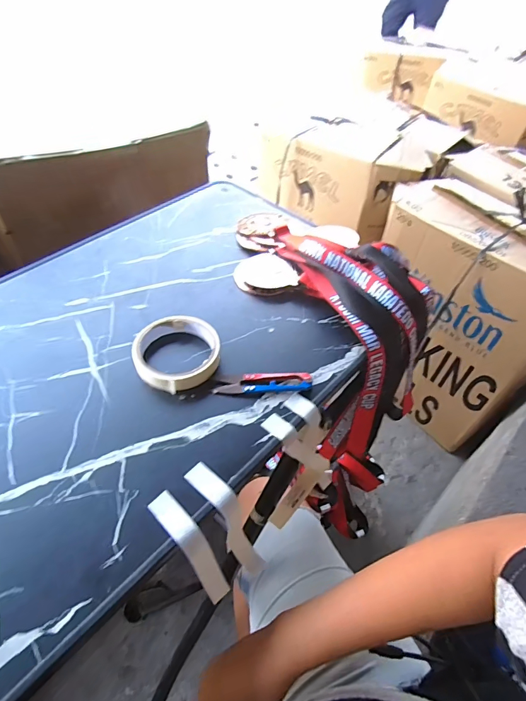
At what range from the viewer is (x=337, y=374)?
0.428 metres

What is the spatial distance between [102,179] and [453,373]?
3.040 ft

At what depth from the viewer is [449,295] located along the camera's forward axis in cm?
98.8

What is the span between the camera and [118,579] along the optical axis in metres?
0.286

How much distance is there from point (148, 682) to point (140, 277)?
857mm

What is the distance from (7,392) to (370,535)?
929 millimetres

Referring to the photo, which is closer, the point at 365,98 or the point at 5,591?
the point at 5,591

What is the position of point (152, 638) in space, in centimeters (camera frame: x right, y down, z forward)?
(-24.4, 64.0, 83.8)

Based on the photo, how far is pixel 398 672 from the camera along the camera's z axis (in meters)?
0.413

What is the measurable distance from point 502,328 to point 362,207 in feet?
1.639

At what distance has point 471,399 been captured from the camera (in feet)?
3.496

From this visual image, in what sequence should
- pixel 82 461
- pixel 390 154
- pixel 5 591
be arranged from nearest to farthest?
pixel 5 591 → pixel 82 461 → pixel 390 154

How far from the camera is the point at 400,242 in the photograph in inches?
40.69

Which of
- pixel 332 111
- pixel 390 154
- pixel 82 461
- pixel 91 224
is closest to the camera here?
pixel 82 461

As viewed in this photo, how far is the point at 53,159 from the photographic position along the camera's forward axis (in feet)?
1.986

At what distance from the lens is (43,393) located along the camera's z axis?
0.395 metres

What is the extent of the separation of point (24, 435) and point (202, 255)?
0.314m

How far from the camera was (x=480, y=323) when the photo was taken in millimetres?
960

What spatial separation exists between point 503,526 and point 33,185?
2.319 feet

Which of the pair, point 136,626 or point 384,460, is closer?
point 136,626

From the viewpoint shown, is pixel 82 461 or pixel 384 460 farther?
pixel 384 460

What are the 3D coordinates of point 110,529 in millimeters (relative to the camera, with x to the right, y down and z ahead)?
(-122, 143, 310)

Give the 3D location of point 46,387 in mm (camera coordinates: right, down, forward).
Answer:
(-218, 38, 401)
